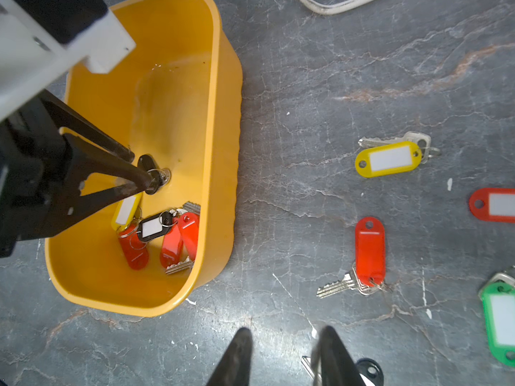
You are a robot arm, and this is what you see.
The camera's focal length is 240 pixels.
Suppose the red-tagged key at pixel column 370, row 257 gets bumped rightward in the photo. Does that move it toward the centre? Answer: no
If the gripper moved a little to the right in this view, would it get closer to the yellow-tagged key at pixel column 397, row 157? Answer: yes
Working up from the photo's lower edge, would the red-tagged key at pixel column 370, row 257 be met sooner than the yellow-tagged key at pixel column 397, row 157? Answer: yes
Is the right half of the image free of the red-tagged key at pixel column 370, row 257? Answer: no
